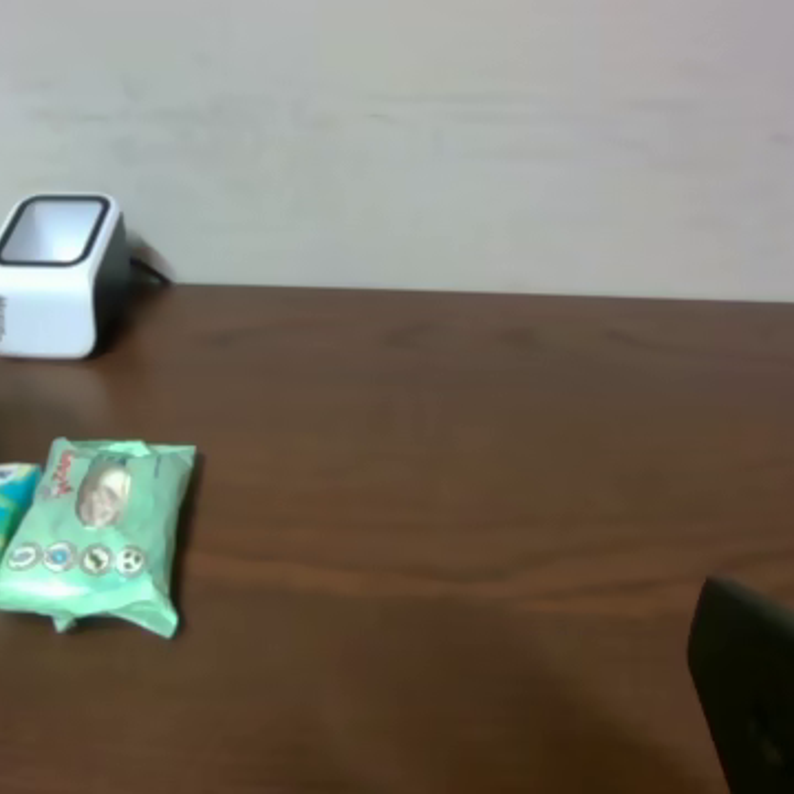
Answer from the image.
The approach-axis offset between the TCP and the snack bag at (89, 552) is 6.8in.
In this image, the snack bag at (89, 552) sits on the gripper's left.
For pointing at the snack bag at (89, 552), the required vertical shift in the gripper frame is down.
